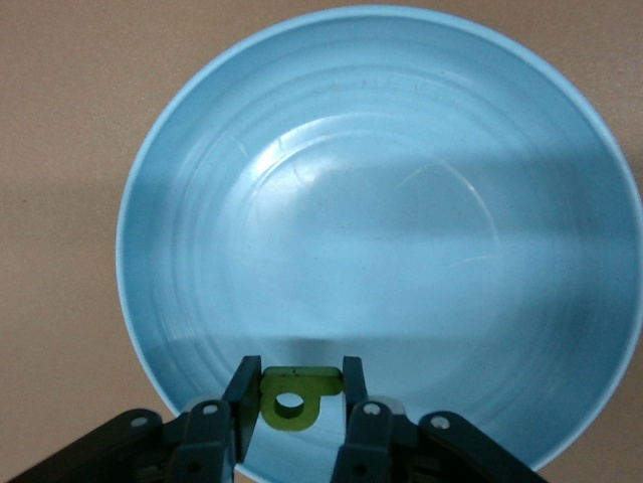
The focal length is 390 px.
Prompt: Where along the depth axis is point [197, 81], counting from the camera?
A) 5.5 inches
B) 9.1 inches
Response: A

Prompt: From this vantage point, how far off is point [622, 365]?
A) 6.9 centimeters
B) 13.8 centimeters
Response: B

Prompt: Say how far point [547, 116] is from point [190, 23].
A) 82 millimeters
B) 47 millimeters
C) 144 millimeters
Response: C

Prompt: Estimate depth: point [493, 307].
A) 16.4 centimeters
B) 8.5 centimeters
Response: A

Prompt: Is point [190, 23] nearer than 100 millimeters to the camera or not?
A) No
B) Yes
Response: A

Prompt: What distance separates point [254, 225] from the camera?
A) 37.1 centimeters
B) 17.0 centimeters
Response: B

